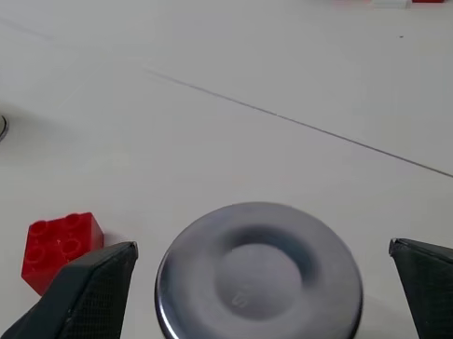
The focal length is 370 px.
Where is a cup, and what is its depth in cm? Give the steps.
Pixel: (258, 317)
Edges: (159, 322), (359, 322)
Size in the image = 359 - 159 = 200 px
Real size ≈ 4.7 cm
Distance from the camera = focal length * real size / size in the image = 370 * 4.7 / 200 = 8.7 cm
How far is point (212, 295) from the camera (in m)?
0.086
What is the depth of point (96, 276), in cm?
7.5
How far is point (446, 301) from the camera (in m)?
0.076
